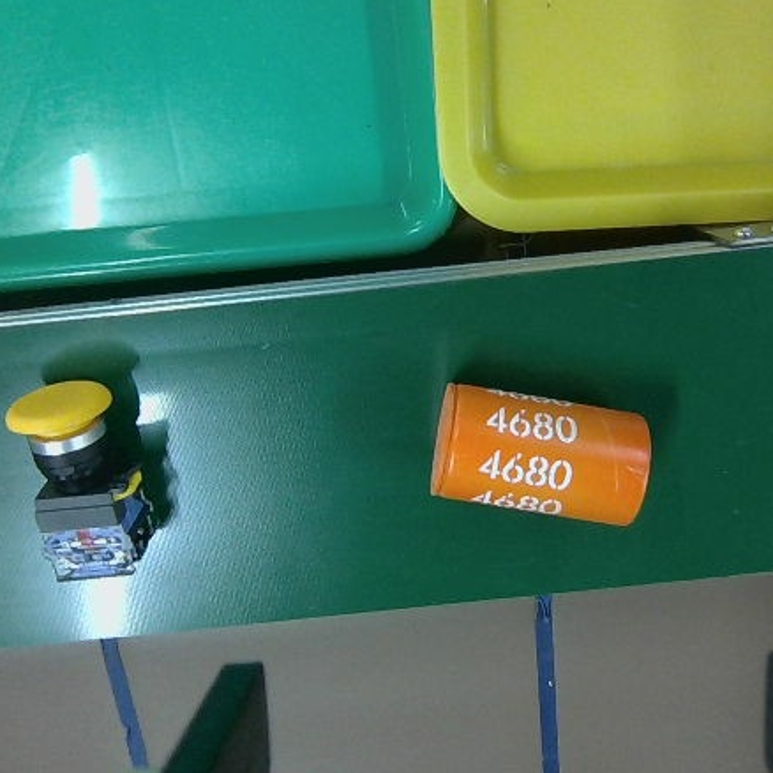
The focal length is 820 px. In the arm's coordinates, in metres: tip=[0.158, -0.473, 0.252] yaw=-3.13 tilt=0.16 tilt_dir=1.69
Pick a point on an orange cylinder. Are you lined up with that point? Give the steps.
Orange cylinder: at (510, 450)
Where the gripper would land: (473, 418)
Error right in the image ≈ 0.015 m
Error up in the image ≈ -0.013 m
Image right, in the arm's axes = (cos(yaw), sin(yaw)) = (cos(-3.13), sin(-3.13)) = (-1.000, -0.012)
Image up, in the arm's axes = (-sin(yaw), cos(yaw)) = (0.012, -1.000)
Move = error right × image right + error up × image up = 0.015 × (-1.000, -0.012) + (-0.013) × (0.012, -1.000) = (-0.015, 0.013) m
Target = tip + move = (0.158, -0.473) + (-0.015, 0.013) = (0.143, -0.460) m
Distance to move = √((-0.015)² + 0.013²) = 0.01985 m
Lined up (within 0.02 m)? 0.01985 < 0.02, so yes
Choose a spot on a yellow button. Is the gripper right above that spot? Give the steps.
Yellow button: at (60, 410)
Where the gripper would land: (473, 418)
Error right in the image ≈ -0.159 m
Error up in the image ≈ 0.006 m
Image right, in the arm's axes = (cos(yaw), sin(yaw)) = (cos(-3.13), sin(-3.13)) = (-1.000, -0.012)
Image up, in the arm's axes = (-sin(yaw), cos(yaw)) = (0.012, -1.000)
Move = error right × image right + error up × image up = -0.159 × (-1.000, -0.012) + 0.006 × (0.012, -1.000) = (0.159, -0.004) m
Target = tip + move = (0.158, -0.473) + (0.159, -0.004) = (0.317, -0.477) m
Distance to move = √(0.159² + (-0.004)²) = 0.159 m
Lined up (within 0.02 m)? 0.159 ≥ 0.02, so no
